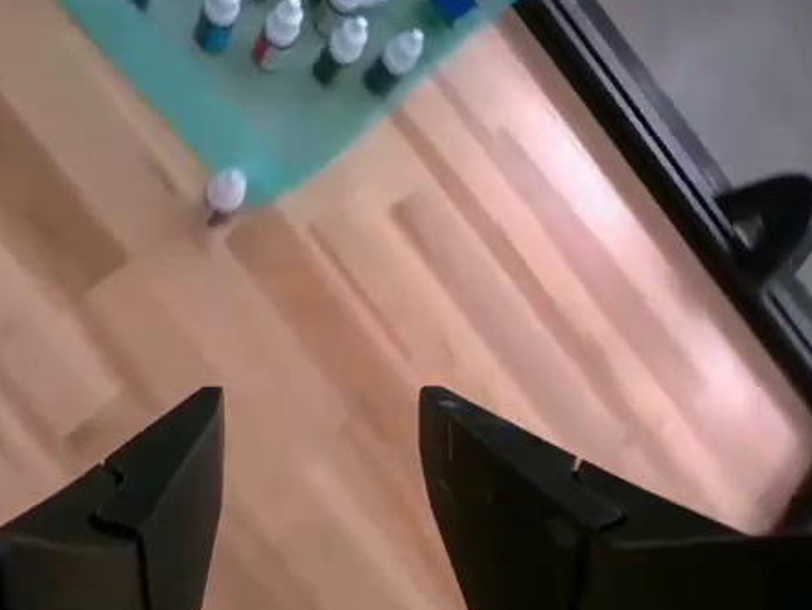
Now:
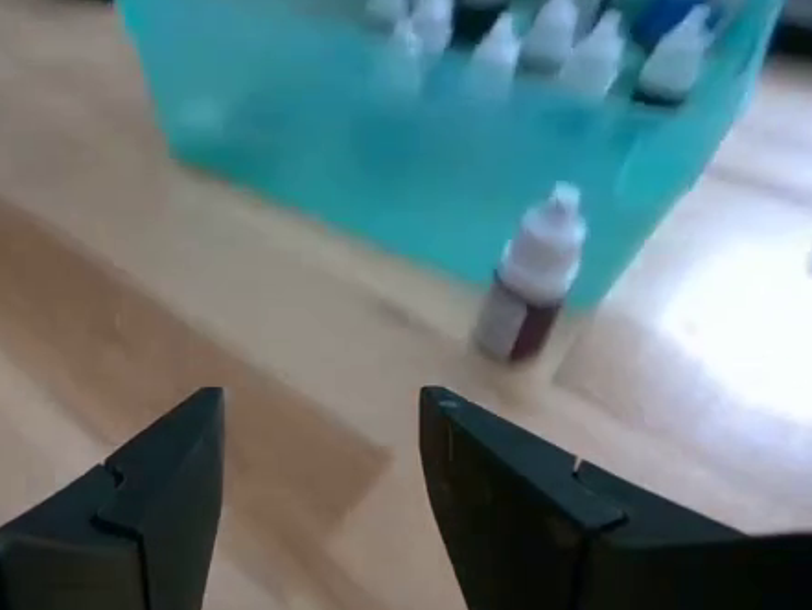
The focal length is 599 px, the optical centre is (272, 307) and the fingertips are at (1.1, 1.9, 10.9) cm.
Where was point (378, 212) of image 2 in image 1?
[173, 101]
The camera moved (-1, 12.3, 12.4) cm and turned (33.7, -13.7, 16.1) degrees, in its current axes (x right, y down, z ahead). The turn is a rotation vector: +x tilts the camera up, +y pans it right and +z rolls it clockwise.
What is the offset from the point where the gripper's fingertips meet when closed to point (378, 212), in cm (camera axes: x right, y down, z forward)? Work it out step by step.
Same point in image 1: (173, 101)
Lens distortion: small
Corrected for the turn = (173, 101) rotated by (-33.7, 13.7, -16.1) degrees = (318, 476)
Parallax in y = 476 − 212 = 264 px
Pixels from centre = 476 − 307 = 169 px
Depth = (focal length × move down − pixels from centre × move ahead) / parallax = (599 × 12.3 − 169 × 12.4) / 264 = (7367.7 − 2095.6) / 264 = 5272.1 / 264 = 20.0 cm
Right of the camera = (x − centre x) × depth / focal length = (378 − 272) × 20.0 / 599 = 3.5 cm
Down from the camera = (y − centre y) × depth / focal length = (212 − 307) × 20.0 / 599 = -3.2 cm
From the fingertips = (right, down, depth) − fingertips = (3.5, -3.2, 20.0) − (1.1, 1.9, 10.9) = (2.4, -5.1, 9.1) cm
Would closing now pinch that exact spot? no
